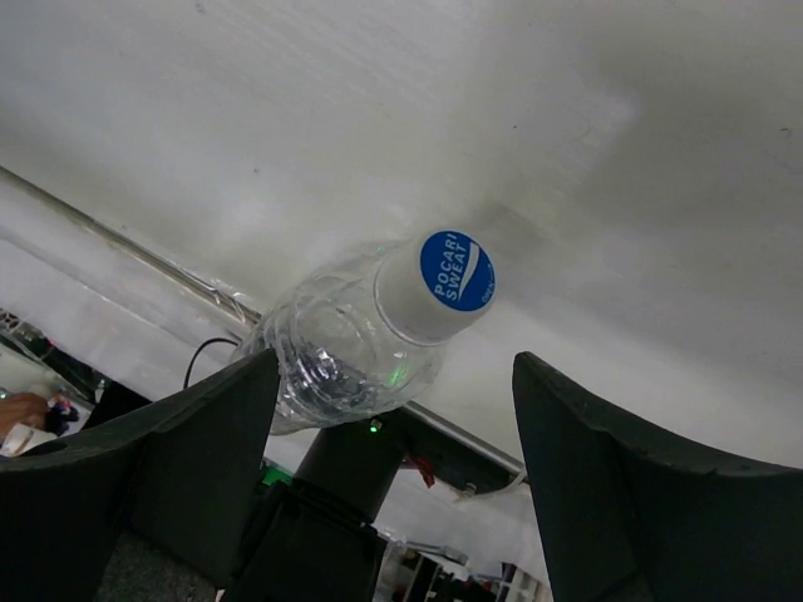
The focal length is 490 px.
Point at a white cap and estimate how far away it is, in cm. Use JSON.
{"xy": [436, 282], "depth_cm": 13.3}
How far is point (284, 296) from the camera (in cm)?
27.5
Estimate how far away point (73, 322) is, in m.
0.59
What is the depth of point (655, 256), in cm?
14.4
